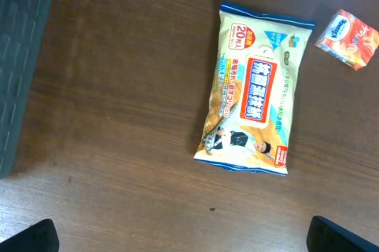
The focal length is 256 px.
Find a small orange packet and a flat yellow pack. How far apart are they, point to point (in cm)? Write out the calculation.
Small orange packet: at (349, 38), depth ≈ 35.8 cm
Flat yellow pack: at (250, 102), depth ≈ 34.9 cm
Gap across the image ≈ 17.1 cm
Depth gap = 35.8 - 34.9 = 0.9 cm
Straight-line distance = sqrt(gap across the image^2 + depth gap^2) = sqrt(17.1^2 + 0.9^2) = 17.1 cm
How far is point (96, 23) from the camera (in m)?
0.375
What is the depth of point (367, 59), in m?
0.360
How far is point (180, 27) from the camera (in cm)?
37.9
